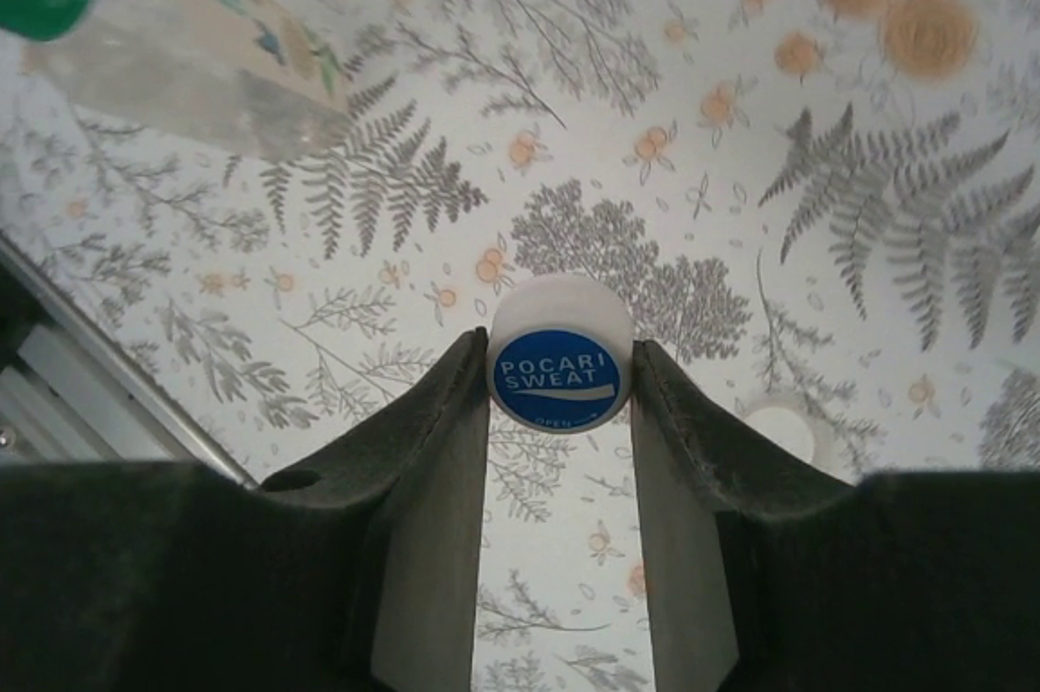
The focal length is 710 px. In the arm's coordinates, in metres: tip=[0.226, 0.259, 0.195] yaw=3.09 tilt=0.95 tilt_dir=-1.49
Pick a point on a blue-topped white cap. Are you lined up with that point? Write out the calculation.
Blue-topped white cap: pixel (559, 355)
Going straight down, the gripper lands at: (563, 351)
Gap right in the image ≈ 0.003 m
Gap up in the image ≈ -0.001 m
Image right, in the arm's axes = (cos(yaw), sin(yaw)) = (cos(3.09), sin(3.09)) = (-0.999, 0.052)
Image up, in the arm's axes = (-sin(yaw), cos(yaw)) = (-0.052, -0.999)
Move = gap right · image right + gap up · image up = 0.003 · (-0.999, 0.052) + (-0.001) · (-0.052, -0.999) = (-0.003, 0.001) m
Goal = tip + move = (0.226, 0.259) + (-0.003, 0.001) = (0.223, 0.260) m
Length of the move = √((-0.003)² + 0.001²) = 0.003 m
Lined up (within 0.02 m)? 0.003 < 0.02, so yes
